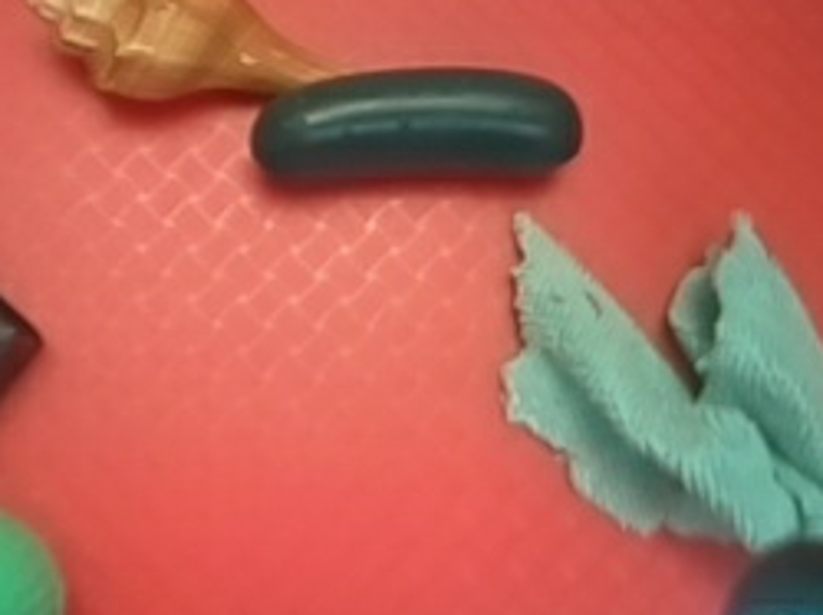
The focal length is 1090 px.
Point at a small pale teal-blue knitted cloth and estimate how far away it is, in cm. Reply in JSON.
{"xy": [752, 455], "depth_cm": 23.1}
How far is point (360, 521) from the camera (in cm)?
24.8
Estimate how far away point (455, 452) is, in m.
0.252
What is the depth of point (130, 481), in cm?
24.5
